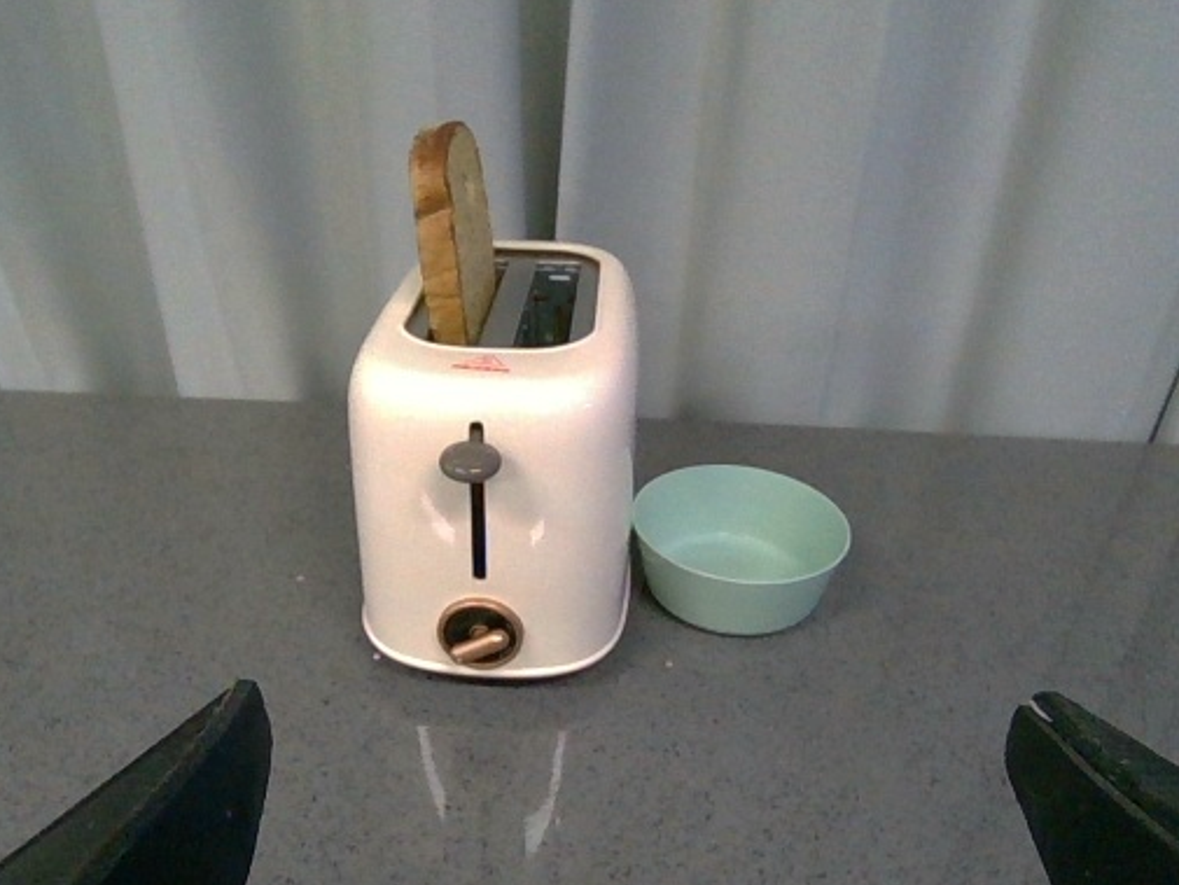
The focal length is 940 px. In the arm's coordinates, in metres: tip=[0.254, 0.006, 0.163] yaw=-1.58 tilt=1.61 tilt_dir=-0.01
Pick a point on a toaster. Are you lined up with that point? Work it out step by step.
Toaster: pixel (496, 498)
Going straight down, the gripper lands: below the picture
Error right in the picture ≈ -0.026 m
Error up in the picture ≈ 0.270 m
Picture right, in the arm's axes = (cos(yaw), sin(yaw)) = (cos(-1.58), sin(-1.58)) = (-0.009, -1.000)
Picture up, in the arm's axes = (-sin(yaw), cos(yaw)) = (1.000, -0.009)
Move = error right × picture right + error up × picture up = -0.026 × (-0.009, -1.000) + 0.270 × (1.000, -0.009) = (0.270, 0.024) m
Target = tip + move = (0.254, 0.006) + (0.270, 0.024) = (0.524, 0.030) m
Distance to move = √(0.270² + 0.024²) = 0.271 m
Lined up (within 0.02 m)? 0.271 ≥ 0.02, so no
